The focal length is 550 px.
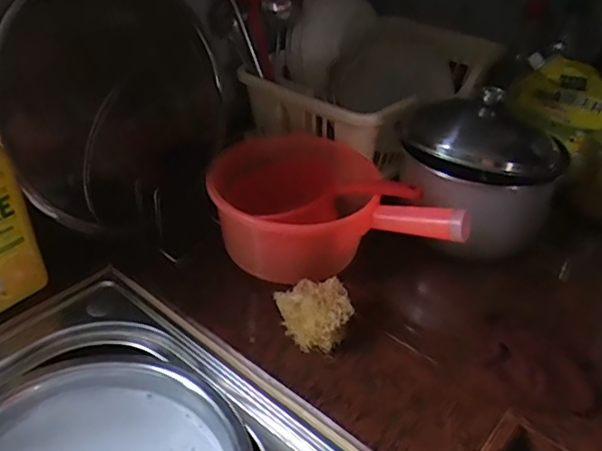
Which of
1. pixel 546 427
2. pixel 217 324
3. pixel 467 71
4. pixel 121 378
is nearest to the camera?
pixel 546 427

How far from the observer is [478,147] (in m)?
0.72

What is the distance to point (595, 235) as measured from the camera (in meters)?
0.81

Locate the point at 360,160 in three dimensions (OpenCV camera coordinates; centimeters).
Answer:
(7.9, -8.7, 74.2)

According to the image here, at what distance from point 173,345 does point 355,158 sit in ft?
1.11

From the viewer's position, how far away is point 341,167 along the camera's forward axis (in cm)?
76.3

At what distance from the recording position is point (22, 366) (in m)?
0.63

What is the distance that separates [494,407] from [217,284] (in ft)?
1.20

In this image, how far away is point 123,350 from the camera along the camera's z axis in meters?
0.65

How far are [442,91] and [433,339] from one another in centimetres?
61.6

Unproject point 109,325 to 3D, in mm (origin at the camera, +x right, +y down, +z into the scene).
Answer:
(-230, 120, 666)

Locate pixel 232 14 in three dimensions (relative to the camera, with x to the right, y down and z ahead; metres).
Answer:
(-0.104, -0.320, 0.839)

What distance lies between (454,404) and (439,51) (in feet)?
2.50

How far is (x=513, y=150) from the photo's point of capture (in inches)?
27.39

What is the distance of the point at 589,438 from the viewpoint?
1.724ft

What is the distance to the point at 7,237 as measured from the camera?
613 millimetres

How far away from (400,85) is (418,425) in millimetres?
556

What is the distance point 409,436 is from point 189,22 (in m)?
0.59

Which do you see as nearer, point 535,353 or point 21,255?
point 535,353

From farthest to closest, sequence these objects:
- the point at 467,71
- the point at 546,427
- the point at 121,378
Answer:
the point at 467,71 → the point at 121,378 → the point at 546,427

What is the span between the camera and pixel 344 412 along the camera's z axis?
0.54m

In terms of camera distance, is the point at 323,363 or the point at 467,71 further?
the point at 467,71
